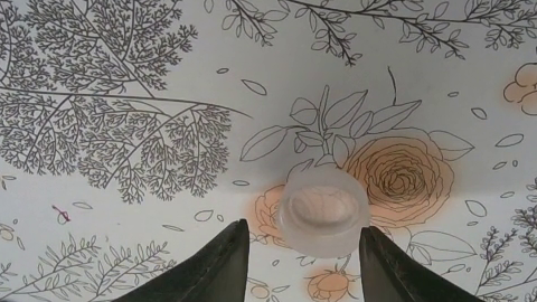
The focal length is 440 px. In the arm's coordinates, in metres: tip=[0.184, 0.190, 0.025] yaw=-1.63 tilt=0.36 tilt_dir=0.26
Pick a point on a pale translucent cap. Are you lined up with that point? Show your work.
Pale translucent cap: at (322, 217)
Going straight down, the gripper lands at: (309, 205)
Offset right in the image ~ 0.005 m
Offset up in the image ~ -0.006 m
Image right, in the arm's axes = (cos(yaw), sin(yaw)) = (cos(-1.63), sin(-1.63)) = (-0.059, -0.998)
Image up, in the arm's axes = (-sin(yaw), cos(yaw)) = (0.998, -0.059)
Move = offset right * image right + offset up * image up = 0.005 * (-0.059, -0.998) + (-0.006) * (0.998, -0.059) = (-0.006, -0.005) m
Target = tip + move = (0.184, 0.190) + (-0.006, -0.005) = (0.178, 0.185) m
Length of the move = sqrt((-0.006)**2 + (-0.005)**2) = 0.008 m
Lined up (within 0.02 m)? 0.008 < 0.02, so yes
